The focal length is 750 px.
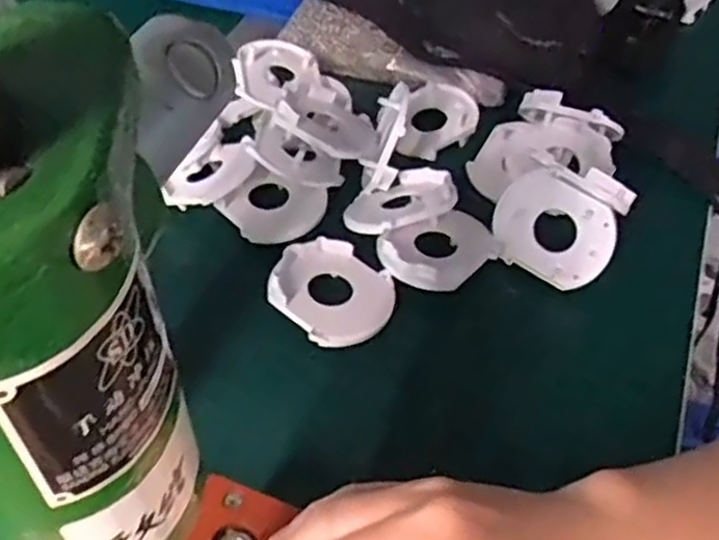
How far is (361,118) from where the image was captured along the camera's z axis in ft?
1.69

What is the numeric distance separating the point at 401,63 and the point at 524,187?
178 millimetres

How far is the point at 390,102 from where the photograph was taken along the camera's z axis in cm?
47.8

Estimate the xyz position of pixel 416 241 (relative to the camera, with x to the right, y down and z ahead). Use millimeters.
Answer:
(34, -17, 456)

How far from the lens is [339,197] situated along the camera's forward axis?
0.48 meters

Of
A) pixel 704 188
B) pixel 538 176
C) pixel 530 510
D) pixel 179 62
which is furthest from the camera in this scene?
pixel 704 188

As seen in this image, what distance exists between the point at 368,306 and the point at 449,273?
1.96 inches

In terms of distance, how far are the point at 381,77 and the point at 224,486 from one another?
369 millimetres

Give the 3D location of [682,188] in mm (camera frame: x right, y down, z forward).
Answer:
(220, -56, 514)

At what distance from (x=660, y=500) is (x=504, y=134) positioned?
0.982 ft

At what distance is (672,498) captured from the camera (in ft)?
0.92

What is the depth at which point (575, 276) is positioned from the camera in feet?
1.45

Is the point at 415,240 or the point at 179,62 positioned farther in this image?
the point at 415,240

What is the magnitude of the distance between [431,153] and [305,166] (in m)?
0.10

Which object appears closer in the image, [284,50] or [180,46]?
[180,46]

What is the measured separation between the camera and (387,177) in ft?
1.53

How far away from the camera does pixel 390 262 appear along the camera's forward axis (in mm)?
434

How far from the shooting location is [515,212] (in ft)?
1.45

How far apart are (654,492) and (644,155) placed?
29.7 cm

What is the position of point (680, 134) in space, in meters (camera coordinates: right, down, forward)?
(0.231, -0.098, 0.542)

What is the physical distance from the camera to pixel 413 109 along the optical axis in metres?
0.57

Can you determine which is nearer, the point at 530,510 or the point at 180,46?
the point at 180,46

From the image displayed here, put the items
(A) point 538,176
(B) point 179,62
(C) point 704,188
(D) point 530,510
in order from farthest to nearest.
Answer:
(C) point 704,188 → (A) point 538,176 → (D) point 530,510 → (B) point 179,62
